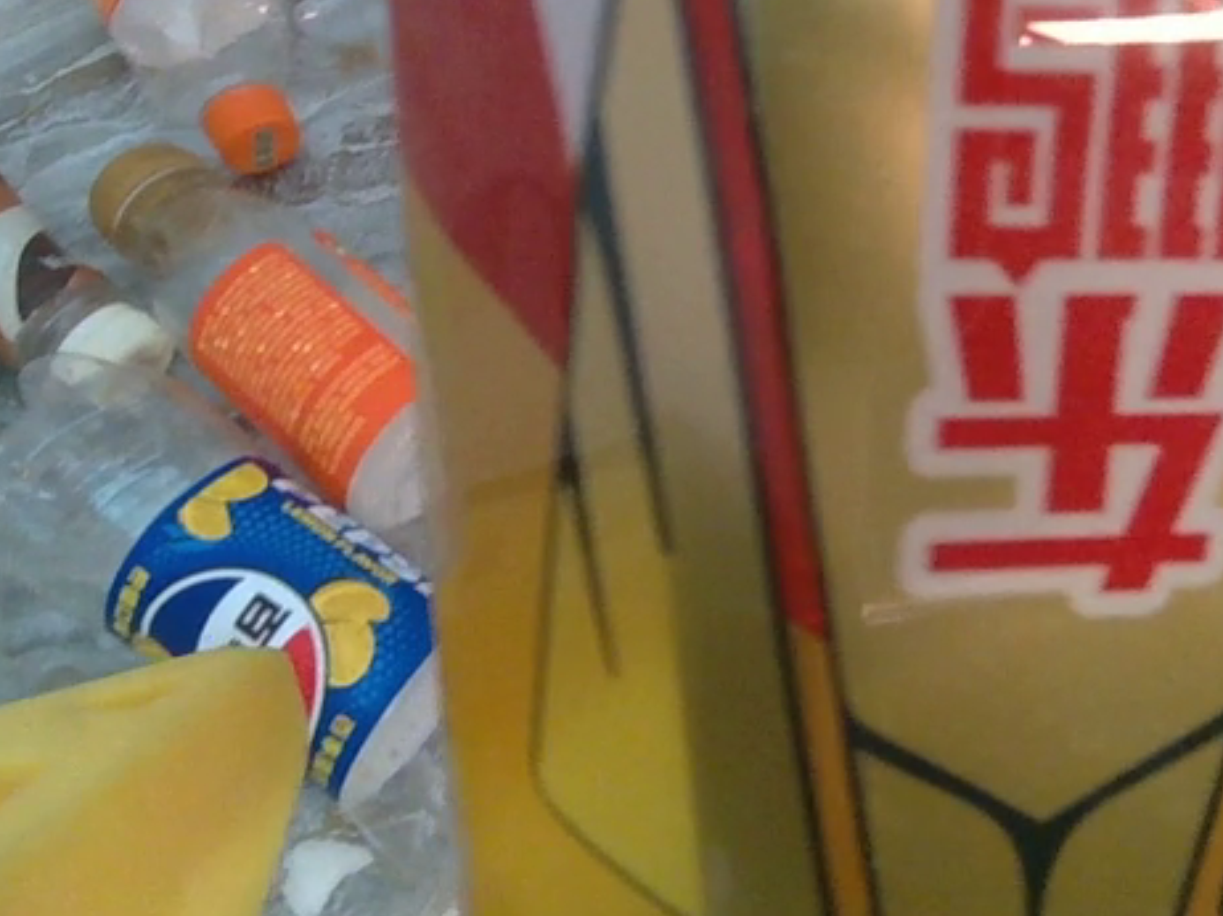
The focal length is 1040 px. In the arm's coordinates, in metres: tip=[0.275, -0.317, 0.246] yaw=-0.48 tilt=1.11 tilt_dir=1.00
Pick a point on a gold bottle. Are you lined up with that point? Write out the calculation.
Gold bottle: pixel (1004, 371)
Spot straight below the gripper: (766, 710)
Gap right in the picture ≈ 0.004 m
Gap up in the picture ≈ 0.002 m
Picture right, in the arm's axes = (cos(yaw), sin(yaw)) = (cos(-0.48), sin(-0.48)) = (0.887, -0.462)
Picture up, in the arm's axes = (-sin(yaw), cos(yaw)) = (0.462, 0.887)
Move = gap right × picture right + gap up × picture up = 0.004 × (0.887, -0.462) + 0.002 × (0.462, 0.887) = (0.004, 0.000) m
Target = tip + move = (0.275, -0.317) + (0.004, 0.000) = (0.279, -0.317) m
Distance to move = √(0.004² + 0.000²) = 0.004 m
Lined up (within 0.02 m)? 0.004 < 0.02, so yes
